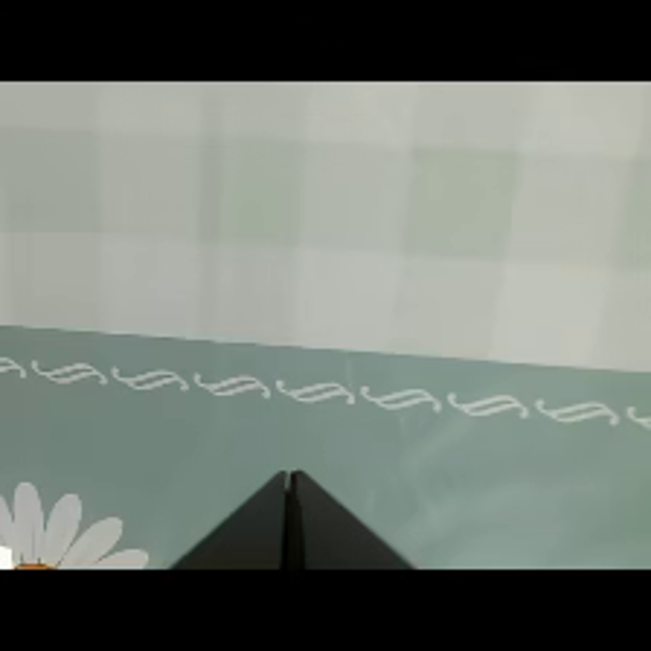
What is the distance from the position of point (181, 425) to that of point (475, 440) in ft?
0.43

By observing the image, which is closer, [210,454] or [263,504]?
[263,504]

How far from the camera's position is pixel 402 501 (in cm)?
30.4

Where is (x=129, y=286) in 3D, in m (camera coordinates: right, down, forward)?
(-0.066, -0.032, 0.286)

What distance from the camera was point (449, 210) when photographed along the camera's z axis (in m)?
0.26

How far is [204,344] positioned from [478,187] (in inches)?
5.10

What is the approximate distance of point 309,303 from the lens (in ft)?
0.93

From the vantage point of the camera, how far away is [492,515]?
0.995 feet

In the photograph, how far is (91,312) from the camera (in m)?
0.29

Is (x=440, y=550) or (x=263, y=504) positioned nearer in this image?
(x=263, y=504)

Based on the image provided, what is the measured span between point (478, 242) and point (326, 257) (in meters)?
0.06

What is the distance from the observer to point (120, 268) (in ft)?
0.93

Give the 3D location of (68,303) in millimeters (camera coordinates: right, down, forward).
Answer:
(-93, -25, 290)

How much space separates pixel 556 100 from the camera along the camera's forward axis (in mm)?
247

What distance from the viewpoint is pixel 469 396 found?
288mm

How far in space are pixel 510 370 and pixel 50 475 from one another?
215 millimetres

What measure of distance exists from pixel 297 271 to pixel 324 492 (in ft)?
0.41

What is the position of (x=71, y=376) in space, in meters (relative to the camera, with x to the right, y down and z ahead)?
(-0.095, 0.007, 0.301)

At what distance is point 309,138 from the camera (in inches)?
10.20

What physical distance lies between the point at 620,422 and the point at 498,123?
0.447 ft
